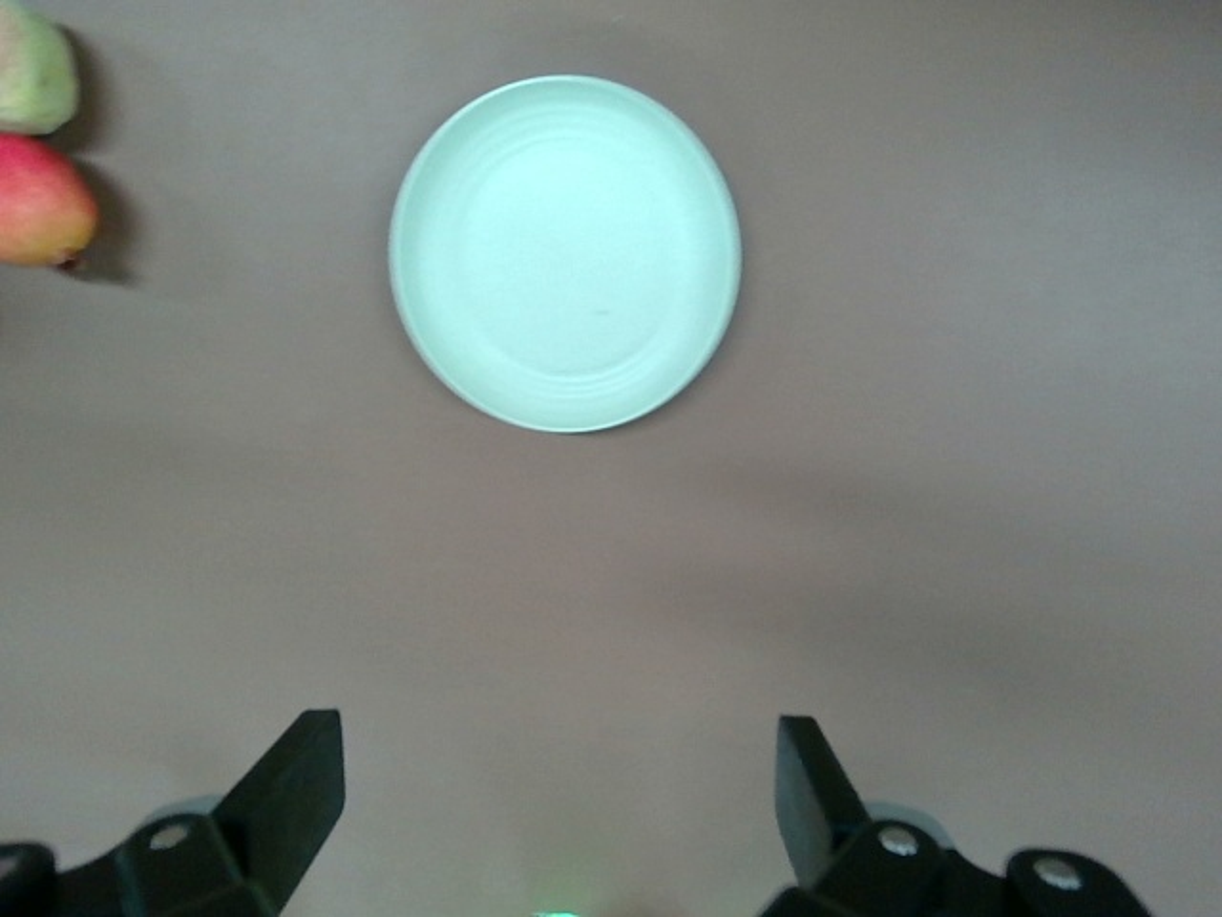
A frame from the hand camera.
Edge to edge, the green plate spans 233 mm.
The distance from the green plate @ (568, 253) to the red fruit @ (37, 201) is 331 mm.
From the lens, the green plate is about 503 mm away.
